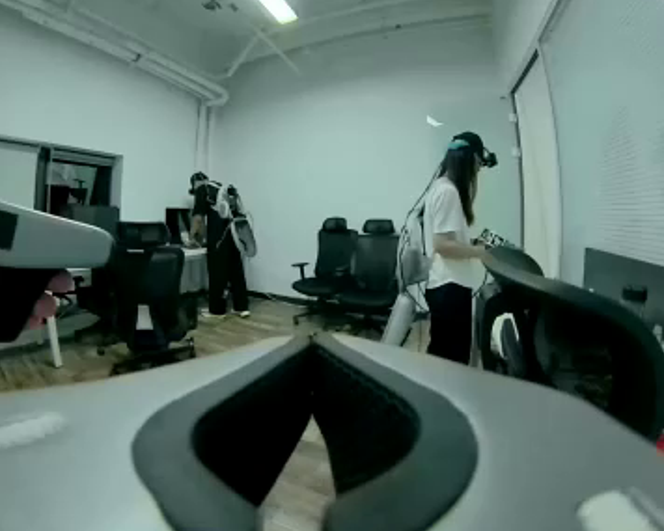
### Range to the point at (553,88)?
1362mm

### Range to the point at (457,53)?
2444mm

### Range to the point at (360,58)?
2826mm

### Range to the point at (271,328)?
2965mm

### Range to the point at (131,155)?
2534mm

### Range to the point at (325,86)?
3034mm

